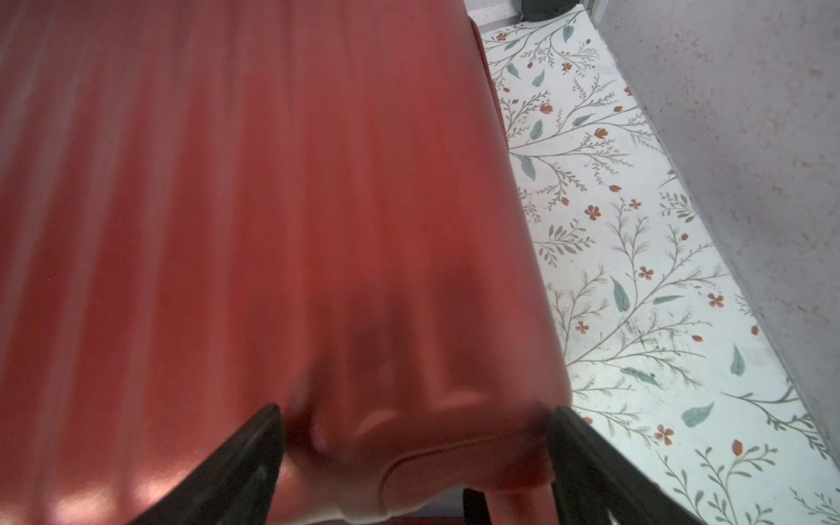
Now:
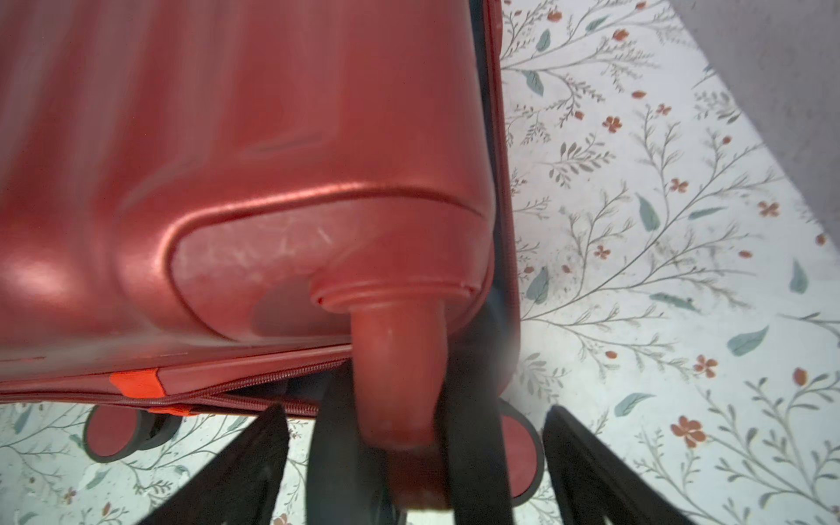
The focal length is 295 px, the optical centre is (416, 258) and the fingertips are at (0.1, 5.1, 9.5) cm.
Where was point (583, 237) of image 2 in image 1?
[567, 312]
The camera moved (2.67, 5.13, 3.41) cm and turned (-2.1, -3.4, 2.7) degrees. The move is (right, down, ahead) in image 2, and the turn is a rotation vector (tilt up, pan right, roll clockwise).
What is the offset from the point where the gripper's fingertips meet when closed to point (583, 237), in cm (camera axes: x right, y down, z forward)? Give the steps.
In image 1: (567, 312)
Lens distortion: small, but non-square pixels can throw off triangulation
Depth by eye ≈ 26.5 cm
Right of the camera ≈ 15.1 cm
Down from the camera ≈ -1.7 cm
From the fingertips = (right, down, depth) − fingertips = (15.1, -1.7, 26.5) − (0.1, 5.1, 9.5) = (15.0, -6.8, 17.0) cm
Between the fingers? no
